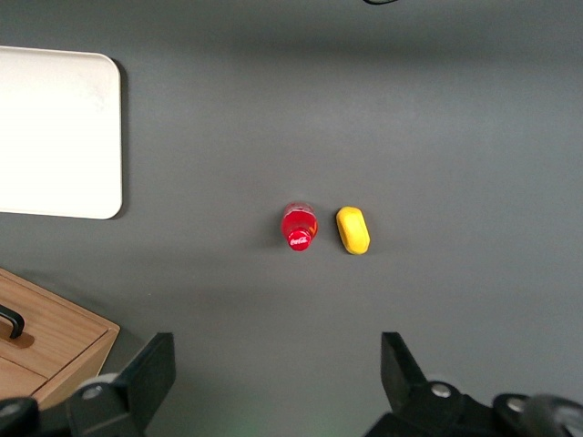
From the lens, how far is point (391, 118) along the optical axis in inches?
22.63

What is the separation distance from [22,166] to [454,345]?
82.4 centimetres

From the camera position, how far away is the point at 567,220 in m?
0.605

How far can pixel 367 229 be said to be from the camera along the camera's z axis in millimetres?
607

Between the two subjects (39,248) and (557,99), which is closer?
(557,99)

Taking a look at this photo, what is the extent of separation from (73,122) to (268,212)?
1.163 ft

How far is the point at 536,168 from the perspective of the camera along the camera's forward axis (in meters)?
0.590

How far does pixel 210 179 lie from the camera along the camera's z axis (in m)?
0.592

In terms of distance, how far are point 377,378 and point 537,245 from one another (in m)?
0.375

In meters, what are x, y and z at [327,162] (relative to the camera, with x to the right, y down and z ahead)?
(0.053, -0.094, 0.587)

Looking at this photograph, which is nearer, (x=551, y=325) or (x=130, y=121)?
(x=130, y=121)

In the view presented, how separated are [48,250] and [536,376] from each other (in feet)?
3.031

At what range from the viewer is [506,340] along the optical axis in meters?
0.644

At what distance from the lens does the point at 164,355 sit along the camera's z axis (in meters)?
0.130

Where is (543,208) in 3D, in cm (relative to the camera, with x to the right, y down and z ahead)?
(42.8, -1.8, 60.1)

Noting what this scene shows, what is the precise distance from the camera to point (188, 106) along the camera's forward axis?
22.49 inches

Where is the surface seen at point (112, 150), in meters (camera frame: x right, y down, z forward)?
(-0.306, -0.114, 0.582)

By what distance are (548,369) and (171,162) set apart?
0.785 m

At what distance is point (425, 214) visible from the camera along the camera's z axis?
0.602 metres

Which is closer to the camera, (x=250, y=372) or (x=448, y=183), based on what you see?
(x=448, y=183)

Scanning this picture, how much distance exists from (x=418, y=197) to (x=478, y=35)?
0.893 ft
